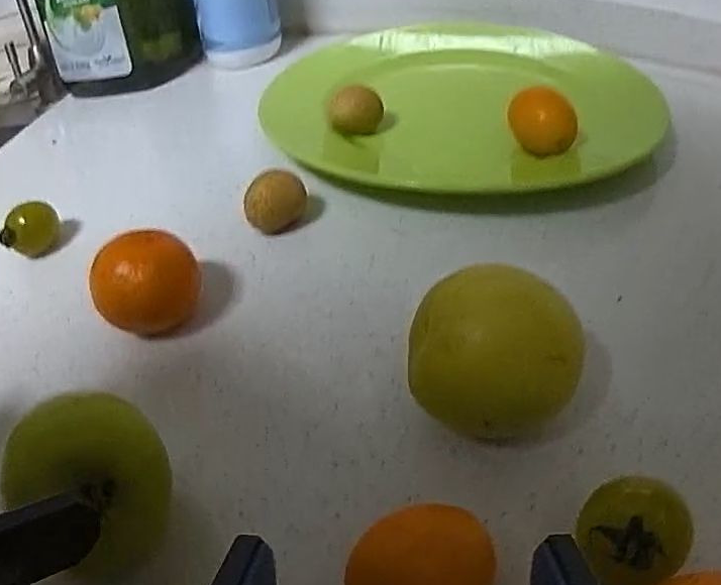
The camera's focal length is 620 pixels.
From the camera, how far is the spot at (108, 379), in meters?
0.215m

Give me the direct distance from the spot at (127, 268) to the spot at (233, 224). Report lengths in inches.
3.1in

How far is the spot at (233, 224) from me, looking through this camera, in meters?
0.281m

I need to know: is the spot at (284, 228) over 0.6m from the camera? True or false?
false

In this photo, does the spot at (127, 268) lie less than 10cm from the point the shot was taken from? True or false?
false

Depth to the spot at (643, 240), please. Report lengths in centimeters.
24.6cm

